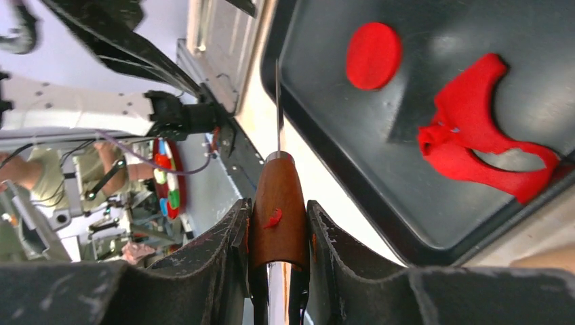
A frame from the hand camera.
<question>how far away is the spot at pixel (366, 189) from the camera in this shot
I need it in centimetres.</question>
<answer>30.7 cm</answer>
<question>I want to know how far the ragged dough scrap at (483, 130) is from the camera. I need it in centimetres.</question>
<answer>20.7 cm</answer>
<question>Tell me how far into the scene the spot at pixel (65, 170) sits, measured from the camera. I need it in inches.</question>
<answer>32.0 in</answer>
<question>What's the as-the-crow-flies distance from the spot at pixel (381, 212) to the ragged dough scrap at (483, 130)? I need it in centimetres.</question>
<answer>12.0 cm</answer>
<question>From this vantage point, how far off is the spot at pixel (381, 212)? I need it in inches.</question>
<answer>11.4 in</answer>
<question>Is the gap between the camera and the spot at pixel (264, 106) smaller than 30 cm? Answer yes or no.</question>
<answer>no</answer>
